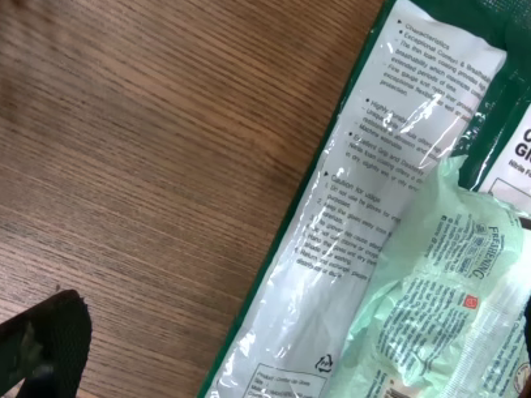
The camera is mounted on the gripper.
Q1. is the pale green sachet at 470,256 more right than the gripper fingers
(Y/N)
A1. Y

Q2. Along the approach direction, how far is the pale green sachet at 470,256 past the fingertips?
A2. Around 49 millimetres

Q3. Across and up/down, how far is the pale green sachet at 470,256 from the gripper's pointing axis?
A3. Right by 57 millimetres, then down by 22 millimetres

